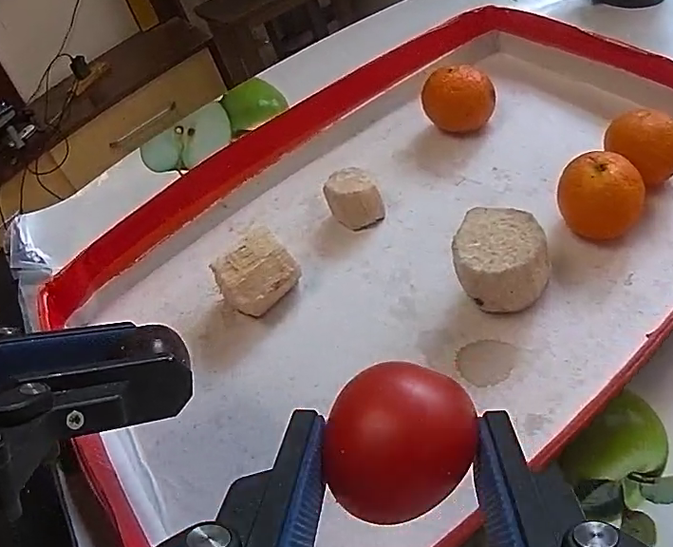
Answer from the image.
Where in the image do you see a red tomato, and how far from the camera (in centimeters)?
(402, 443), 10.8 cm
